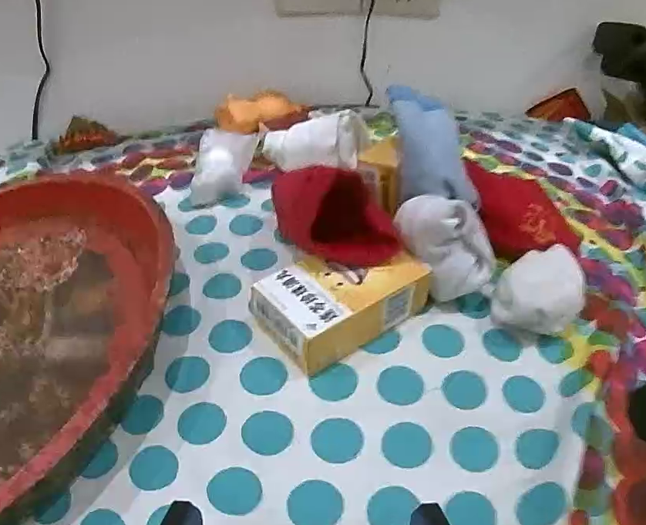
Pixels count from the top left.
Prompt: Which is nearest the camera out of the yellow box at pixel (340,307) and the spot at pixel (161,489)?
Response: The spot at pixel (161,489)

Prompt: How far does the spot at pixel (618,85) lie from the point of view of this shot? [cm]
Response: 52.4cm

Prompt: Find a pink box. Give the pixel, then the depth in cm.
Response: I can't see the pink box here.

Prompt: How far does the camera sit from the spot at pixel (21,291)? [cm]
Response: 29.7cm

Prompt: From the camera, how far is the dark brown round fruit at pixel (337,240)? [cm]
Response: No dark brown round fruit in view, so I can't say.

